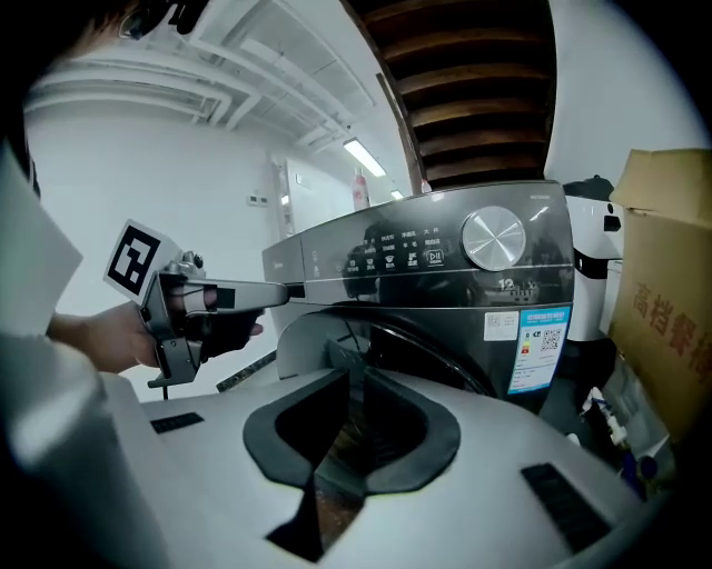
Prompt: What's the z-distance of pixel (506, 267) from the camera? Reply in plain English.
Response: Maybe 0.13 meters.

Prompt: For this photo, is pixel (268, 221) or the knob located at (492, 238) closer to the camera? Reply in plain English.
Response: The knob located at (492, 238) is in front.

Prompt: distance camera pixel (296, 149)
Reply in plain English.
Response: It's 1.69 meters away.

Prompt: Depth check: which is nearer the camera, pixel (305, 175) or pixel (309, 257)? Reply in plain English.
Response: Closer: pixel (309, 257)

